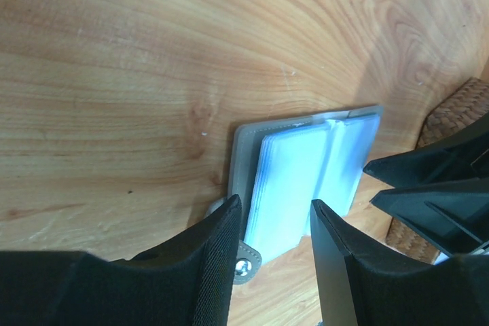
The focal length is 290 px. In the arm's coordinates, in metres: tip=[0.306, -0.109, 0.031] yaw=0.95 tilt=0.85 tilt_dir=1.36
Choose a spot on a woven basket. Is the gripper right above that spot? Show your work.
Woven basket: pixel (478, 95)
Going straight down, the gripper lands at: (248, 184)
Error right in the picture ≈ 0.395 m
Error up in the picture ≈ -0.033 m, after correcting for the viewing angle (in raw pixels, the point is above the landing spot)
Picture right, in the arm's axes = (cos(yaw), sin(yaw)) = (cos(0.95), sin(0.95)) = (0.582, 0.813)
Picture up, in the arm's axes = (-sin(yaw), cos(yaw)) = (-0.813, 0.582)
Move = error right * picture right + error up * picture up = 0.395 * (0.582, 0.813) + (-0.033) * (-0.813, 0.582) = (0.257, 0.302) m
Target = tip + move = (0.306, -0.109) + (0.257, 0.302) = (0.563, 0.193) m
Length of the move = sqrt(0.257^2 + 0.302^2) = 0.397 m
Lined up (within 0.02 m)? 0.397 >= 0.02, so no
